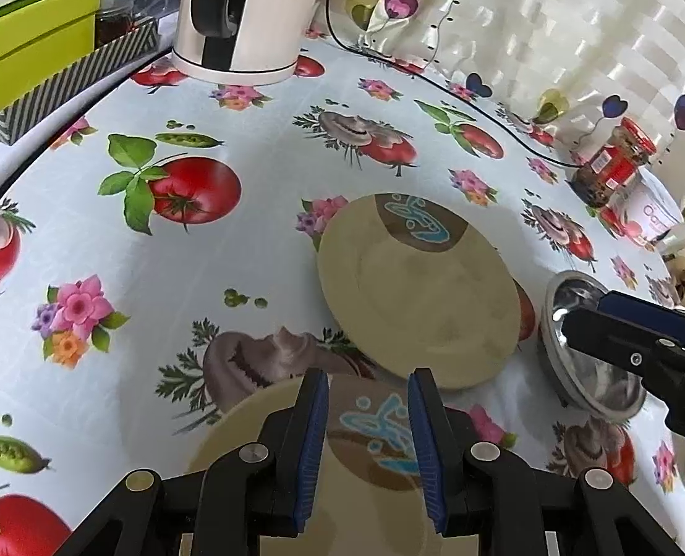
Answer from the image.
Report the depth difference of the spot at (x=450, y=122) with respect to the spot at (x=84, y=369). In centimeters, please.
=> Around 27.4 cm
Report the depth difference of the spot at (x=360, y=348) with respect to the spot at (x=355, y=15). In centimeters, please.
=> Around -23.8 cm
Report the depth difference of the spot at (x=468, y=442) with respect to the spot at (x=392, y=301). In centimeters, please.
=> Around -15.9 cm
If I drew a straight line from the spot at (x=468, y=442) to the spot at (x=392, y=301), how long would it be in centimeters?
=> Around 16.1 cm
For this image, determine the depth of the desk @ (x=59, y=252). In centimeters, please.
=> Around 18.9 cm
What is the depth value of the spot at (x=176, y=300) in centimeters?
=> Around 20.1 cm
